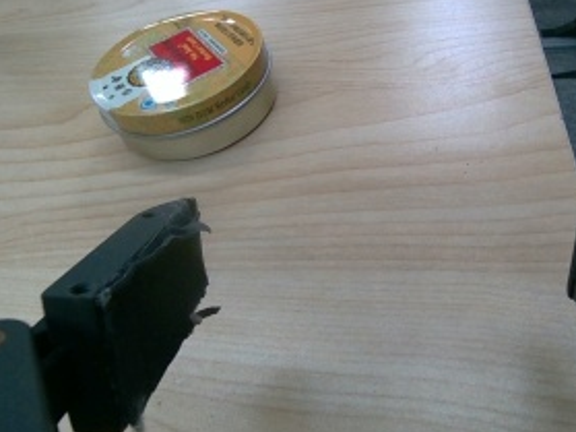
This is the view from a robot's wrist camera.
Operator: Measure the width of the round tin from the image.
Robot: I'd put it at 6.4 centimetres.
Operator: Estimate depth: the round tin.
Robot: Depth: 16.1 centimetres.
